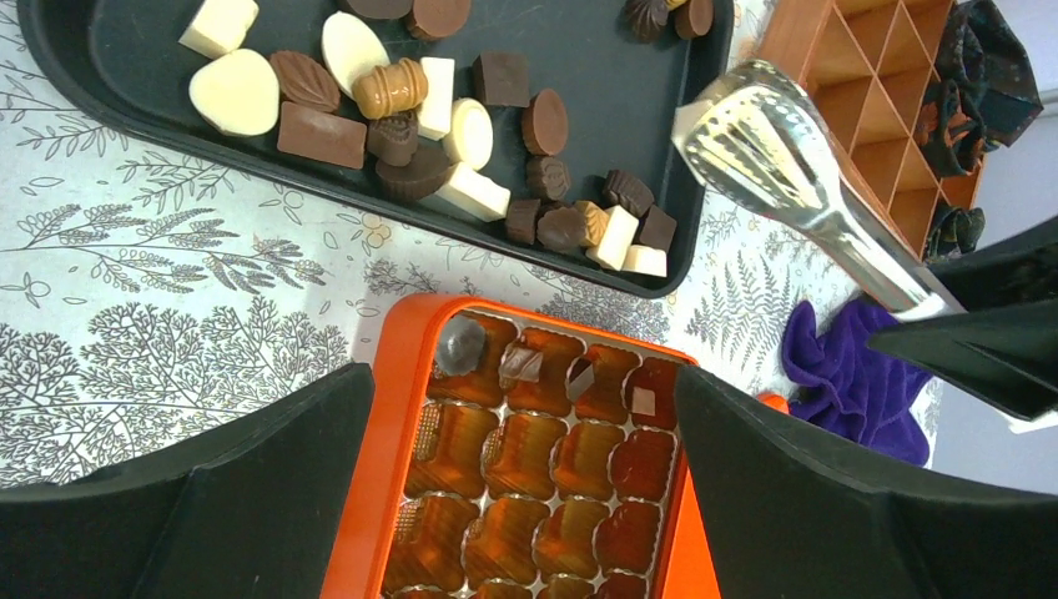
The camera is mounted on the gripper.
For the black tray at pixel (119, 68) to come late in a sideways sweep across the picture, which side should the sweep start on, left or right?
right
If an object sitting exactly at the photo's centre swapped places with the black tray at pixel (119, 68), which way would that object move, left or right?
left
